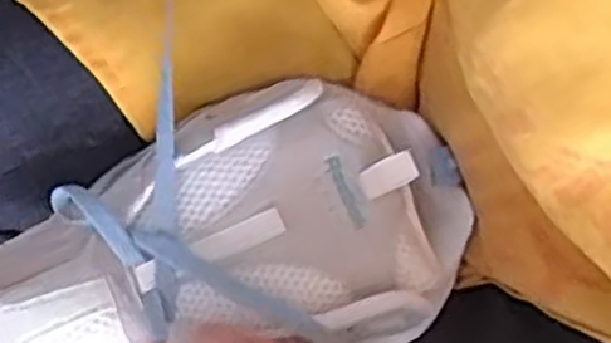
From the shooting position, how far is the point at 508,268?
1.239 feet

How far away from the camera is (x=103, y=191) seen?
37.2 cm

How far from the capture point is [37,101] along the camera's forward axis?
364 millimetres

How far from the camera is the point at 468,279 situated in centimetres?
39.2

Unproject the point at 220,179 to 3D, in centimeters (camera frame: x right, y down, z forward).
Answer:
(-3.3, 0.3, 34.6)

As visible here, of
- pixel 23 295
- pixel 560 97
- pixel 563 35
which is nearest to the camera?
pixel 563 35

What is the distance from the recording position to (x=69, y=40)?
0.365 meters

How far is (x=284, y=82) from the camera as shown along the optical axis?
0.393 metres

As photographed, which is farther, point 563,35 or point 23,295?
point 23,295

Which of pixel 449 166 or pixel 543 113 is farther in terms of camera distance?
pixel 449 166

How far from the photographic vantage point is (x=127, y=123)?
374mm

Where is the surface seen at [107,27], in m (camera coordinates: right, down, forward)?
(-0.083, -0.061, 0.364)

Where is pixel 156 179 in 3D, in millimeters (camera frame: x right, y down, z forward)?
(-58, 3, 342)

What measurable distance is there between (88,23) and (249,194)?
0.102 metres

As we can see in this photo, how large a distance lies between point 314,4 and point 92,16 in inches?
3.72

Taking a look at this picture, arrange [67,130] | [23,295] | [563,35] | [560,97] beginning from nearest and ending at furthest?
[563,35], [560,97], [23,295], [67,130]

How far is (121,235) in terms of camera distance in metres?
0.337

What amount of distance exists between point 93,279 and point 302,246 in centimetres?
8.0

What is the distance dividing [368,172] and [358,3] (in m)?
0.083

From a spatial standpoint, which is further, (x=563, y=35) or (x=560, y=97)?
(x=560, y=97)

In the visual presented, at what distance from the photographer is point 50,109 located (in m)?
0.366

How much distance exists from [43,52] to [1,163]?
0.168 feet

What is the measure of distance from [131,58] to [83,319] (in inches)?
4.34
